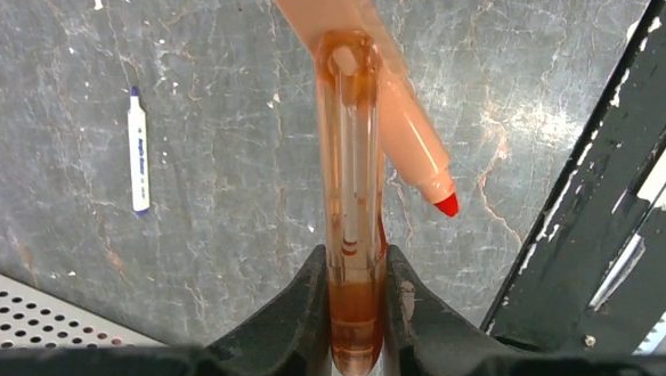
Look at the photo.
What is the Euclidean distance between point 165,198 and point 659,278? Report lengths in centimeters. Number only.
39.5
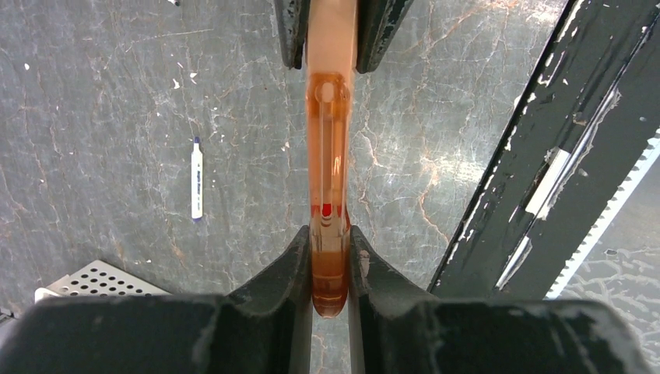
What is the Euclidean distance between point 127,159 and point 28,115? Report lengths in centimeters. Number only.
14.6
